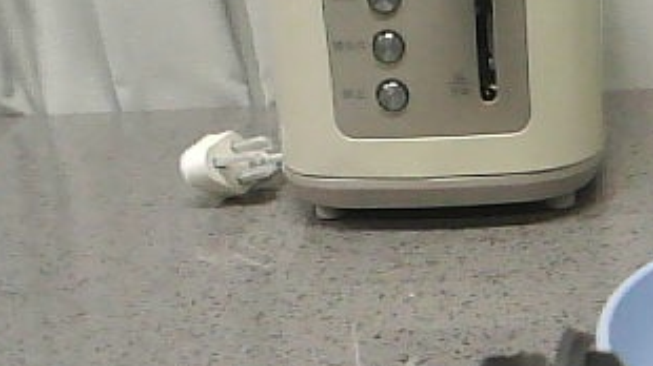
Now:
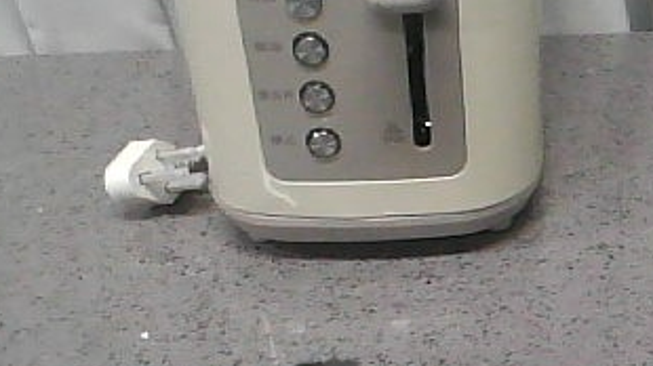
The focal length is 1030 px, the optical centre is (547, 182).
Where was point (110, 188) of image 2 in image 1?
[185, 172]
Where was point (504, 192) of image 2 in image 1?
[568, 156]
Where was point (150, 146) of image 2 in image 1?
[226, 137]
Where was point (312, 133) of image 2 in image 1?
[383, 85]
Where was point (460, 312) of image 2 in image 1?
[523, 262]
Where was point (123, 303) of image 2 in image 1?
[191, 261]
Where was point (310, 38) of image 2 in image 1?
out of view
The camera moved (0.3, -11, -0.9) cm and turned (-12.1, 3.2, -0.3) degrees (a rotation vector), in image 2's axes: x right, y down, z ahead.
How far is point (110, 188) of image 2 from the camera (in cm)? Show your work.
In image 1: (185, 172)
Lens distortion: small
With the camera's turn undone = (185, 172) rotated by (12.1, -3.2, 0.3) degrees = (109, -54)
Disparity in y = -54 - 188 = -242 px
Pixels from centre = -54 - 182 = -236 px
Depth = (focal length × move down - pixels from centre × move ahead) / disparity = (1030 × (-11) - (-236) × (-0.9)) / (-242) = (-11330 - 212.4) / (-242) = -11542.4 / (-242) = 47.7 cm
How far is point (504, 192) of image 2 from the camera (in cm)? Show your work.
In image 1: (568, 156)
Lens distortion: small
With the camera's turn undone = (568, 156) rotated by (12.1, -3.2, 0.3) degrees = (511, -66)
Disparity in y = -66 - 192 = -258 px
Pixels from centre = -66 - 182 = -248 px
Depth = (focal length × move down - pixels from centre × move ahead) / disparity = (1030 × (-11) - (-248) × (-0.9)) / (-258) = (-11330 - 223.2) / (-258) = -11553.2 / (-258) = 44.8 cm
